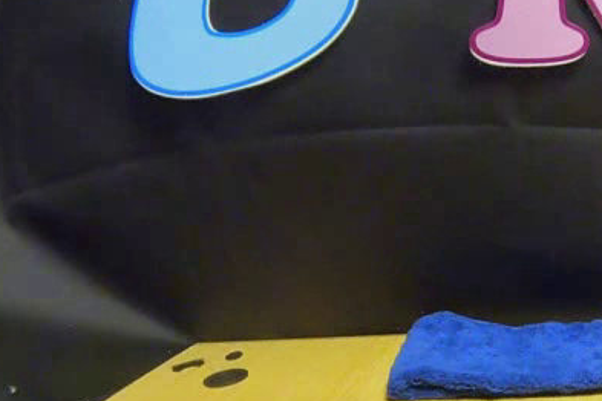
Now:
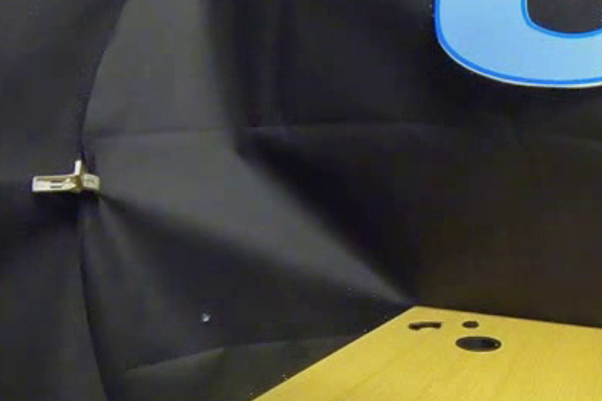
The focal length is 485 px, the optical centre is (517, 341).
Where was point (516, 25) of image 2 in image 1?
[199, 35]
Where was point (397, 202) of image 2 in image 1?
[136, 243]
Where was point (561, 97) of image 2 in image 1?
[250, 98]
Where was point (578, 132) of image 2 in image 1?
[275, 130]
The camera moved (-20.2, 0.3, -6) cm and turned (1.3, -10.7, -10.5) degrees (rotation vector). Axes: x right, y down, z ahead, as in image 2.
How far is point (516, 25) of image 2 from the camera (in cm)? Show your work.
Match in image 1: (199, 35)
Lens distortion: too large to triangulate
Estimated depth ≈ 46.9 cm
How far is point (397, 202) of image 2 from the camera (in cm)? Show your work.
Match in image 1: (136, 243)
Lens distortion: too large to triangulate
Estimated depth ≈ 62.8 cm
